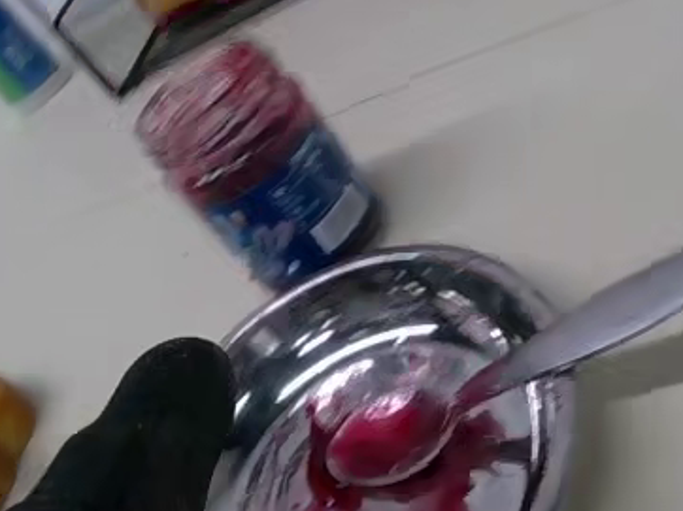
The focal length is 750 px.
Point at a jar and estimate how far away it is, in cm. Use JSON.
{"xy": [234, 134], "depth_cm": 24.4}
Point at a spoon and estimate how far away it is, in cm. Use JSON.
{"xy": [395, 436], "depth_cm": 21.0}
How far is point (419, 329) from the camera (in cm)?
22.7
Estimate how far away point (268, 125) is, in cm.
25.1
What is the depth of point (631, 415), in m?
0.18
